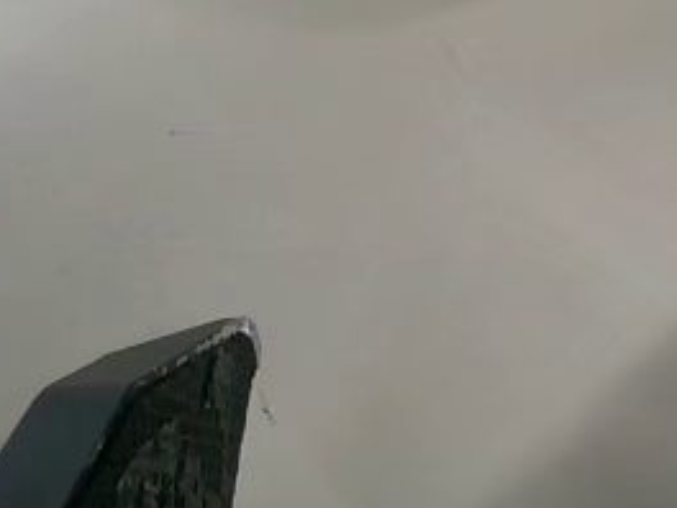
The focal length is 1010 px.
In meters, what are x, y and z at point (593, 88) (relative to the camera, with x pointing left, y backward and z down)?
(-0.039, -0.150, -0.025)

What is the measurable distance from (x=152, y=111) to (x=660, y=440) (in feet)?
0.288

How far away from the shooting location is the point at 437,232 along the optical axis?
0.142 meters

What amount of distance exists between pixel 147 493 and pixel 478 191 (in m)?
0.080

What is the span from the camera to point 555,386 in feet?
0.424

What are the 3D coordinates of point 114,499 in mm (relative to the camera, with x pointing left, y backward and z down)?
(15, -72, 17)

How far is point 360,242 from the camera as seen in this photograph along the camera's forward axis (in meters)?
0.143

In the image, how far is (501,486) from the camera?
0.123 m

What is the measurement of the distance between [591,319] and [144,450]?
7.4cm

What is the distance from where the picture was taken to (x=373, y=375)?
13.2 centimetres

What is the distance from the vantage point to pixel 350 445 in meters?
0.128

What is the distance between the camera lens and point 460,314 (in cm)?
13.6

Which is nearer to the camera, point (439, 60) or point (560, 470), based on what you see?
point (560, 470)

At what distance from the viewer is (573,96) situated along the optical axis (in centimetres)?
15.0

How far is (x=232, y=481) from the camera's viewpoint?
3.81 inches

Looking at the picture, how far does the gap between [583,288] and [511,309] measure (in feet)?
0.034

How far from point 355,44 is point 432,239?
0.117ft

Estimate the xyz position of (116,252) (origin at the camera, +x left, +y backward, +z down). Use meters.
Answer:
(0.030, -0.147, 0.000)

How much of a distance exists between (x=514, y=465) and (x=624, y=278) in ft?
0.102
